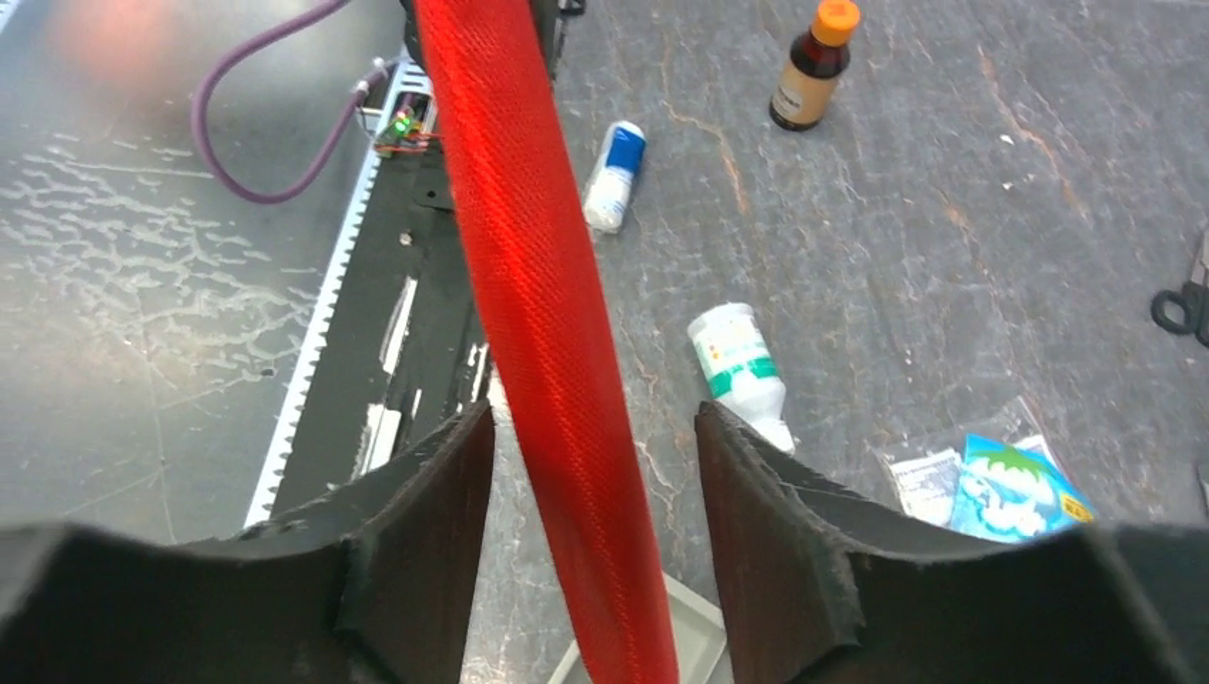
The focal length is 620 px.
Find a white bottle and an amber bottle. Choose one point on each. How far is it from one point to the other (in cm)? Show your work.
White bottle: at (727, 341), depth ≈ 39.3 cm
Amber bottle: at (816, 64), depth ≈ 44.5 cm
Gap across the image ≈ 21.5 cm
Depth gap = 44.5 − 39.3 = 5.2 cm
Distance = √(gap across the image² + depth gap²) = √(21.5² + 5.2²) = 22.1 cm
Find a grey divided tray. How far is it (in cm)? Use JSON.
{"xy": [699, 633], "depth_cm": 37.1}
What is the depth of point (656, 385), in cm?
42.7
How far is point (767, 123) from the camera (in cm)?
50.8
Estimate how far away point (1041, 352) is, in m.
0.44
